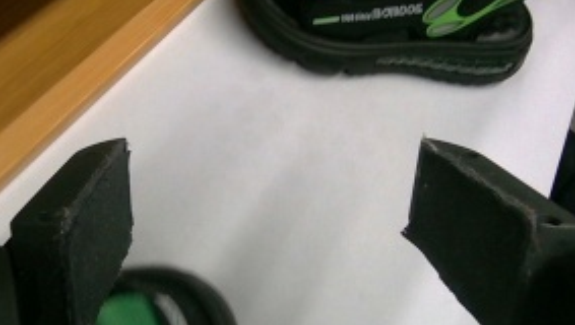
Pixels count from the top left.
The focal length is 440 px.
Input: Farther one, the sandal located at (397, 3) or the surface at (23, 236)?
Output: the sandal located at (397, 3)
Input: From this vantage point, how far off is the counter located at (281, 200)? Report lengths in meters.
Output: 0.233 m
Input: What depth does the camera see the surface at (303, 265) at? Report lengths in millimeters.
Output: 219 mm
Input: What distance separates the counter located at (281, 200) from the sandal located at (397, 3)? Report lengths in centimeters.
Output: 12.3 cm
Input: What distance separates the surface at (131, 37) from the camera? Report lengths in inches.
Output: 10.0 in
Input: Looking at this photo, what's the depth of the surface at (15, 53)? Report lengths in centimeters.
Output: 23.7 cm
